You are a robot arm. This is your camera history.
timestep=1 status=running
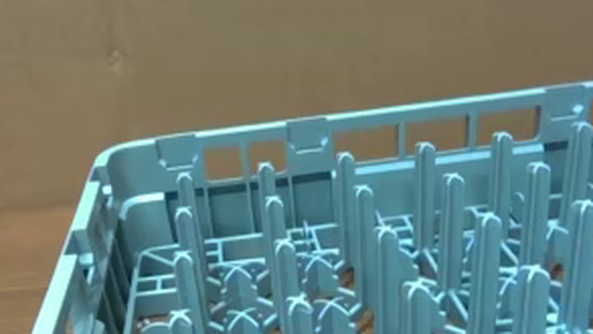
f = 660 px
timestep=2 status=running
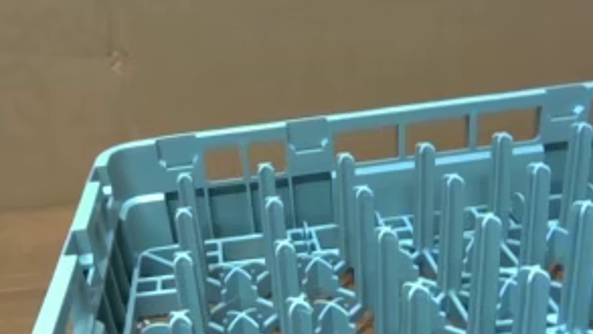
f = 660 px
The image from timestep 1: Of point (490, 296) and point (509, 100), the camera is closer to point (490, 296).
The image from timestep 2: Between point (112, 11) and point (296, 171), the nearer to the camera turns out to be point (296, 171).
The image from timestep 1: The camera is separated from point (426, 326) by 30 centimeters.
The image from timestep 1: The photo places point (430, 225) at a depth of 48 centimeters.
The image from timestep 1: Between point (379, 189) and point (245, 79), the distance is 18 centimeters.
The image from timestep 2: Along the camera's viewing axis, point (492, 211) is 49 centimeters out.
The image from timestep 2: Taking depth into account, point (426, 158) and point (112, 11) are 30 centimeters apart.
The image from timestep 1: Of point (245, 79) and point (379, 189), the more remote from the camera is point (245, 79).
